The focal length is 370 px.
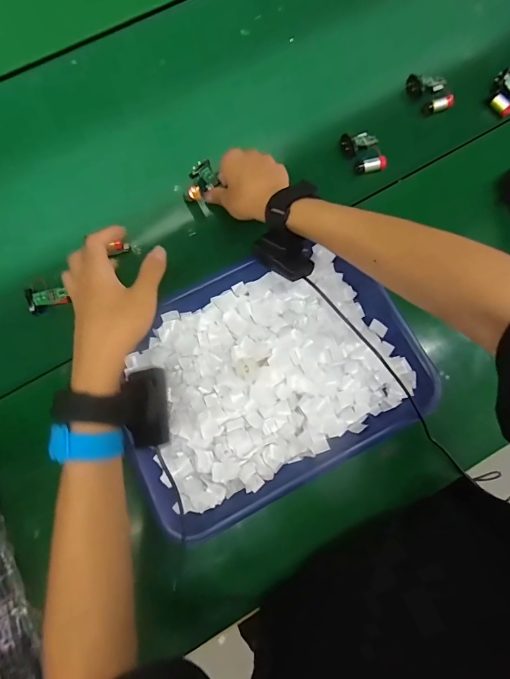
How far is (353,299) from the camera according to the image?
1.490 feet

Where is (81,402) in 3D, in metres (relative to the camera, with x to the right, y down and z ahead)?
(-0.134, 0.048, 0.287)

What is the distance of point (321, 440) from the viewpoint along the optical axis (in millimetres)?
408

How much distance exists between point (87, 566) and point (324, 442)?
246 mm

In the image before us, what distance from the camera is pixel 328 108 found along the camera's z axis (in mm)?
639

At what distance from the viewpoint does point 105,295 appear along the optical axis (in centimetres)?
30.4

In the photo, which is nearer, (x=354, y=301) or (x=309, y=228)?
(x=309, y=228)

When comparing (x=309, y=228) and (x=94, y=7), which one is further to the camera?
(x=94, y=7)

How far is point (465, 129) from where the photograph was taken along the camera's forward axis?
527mm

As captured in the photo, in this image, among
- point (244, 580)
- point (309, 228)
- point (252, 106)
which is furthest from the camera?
point (252, 106)

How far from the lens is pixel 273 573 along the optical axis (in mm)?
405

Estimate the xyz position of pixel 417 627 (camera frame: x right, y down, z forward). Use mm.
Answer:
(164, 290, 375)

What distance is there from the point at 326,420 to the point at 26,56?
0.768 m

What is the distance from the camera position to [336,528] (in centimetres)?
42.3

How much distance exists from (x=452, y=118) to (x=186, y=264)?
0.432 meters

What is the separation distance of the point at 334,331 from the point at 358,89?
1.415 feet

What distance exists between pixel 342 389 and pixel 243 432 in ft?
0.395

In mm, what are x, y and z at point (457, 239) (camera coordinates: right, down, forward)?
(156, -78, 288)

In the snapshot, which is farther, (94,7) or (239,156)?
(94,7)

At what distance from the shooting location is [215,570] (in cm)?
39.9

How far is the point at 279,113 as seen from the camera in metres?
0.681

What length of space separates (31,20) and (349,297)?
0.699 metres

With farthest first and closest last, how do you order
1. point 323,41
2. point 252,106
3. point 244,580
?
point 252,106 > point 323,41 > point 244,580
